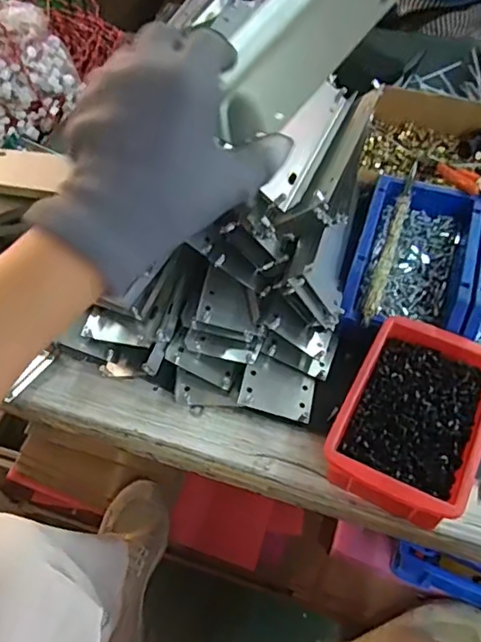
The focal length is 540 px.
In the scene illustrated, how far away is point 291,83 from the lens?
0.331 metres

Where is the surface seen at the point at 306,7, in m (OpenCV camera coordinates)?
(0.043, -0.207, 0.351)

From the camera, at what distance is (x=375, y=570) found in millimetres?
721

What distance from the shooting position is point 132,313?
449mm

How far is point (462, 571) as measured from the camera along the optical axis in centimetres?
66.1

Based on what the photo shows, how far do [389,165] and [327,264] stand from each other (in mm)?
237

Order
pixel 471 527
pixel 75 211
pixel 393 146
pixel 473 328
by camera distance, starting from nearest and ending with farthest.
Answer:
pixel 75 211 < pixel 471 527 < pixel 473 328 < pixel 393 146

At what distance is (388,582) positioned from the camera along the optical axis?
0.712 m

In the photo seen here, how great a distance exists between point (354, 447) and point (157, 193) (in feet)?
0.811

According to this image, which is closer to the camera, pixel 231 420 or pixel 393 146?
pixel 231 420

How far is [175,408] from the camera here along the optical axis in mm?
453

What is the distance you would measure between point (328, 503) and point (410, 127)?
47.4cm

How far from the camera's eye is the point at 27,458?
0.820 metres

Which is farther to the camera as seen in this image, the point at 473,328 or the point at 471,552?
the point at 473,328

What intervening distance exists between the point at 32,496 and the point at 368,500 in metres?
0.568

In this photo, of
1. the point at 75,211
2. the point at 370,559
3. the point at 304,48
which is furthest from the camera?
the point at 370,559

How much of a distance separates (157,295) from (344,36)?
245mm

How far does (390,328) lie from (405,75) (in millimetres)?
503

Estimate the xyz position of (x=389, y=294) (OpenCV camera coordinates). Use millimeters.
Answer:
(138, -25, 498)

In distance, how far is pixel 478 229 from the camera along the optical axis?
484 millimetres

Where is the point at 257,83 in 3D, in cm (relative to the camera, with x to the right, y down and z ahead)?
(1.0, -14.7, 32.9)

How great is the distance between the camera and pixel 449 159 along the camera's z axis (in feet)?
2.084

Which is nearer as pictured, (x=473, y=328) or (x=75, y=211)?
(x=75, y=211)
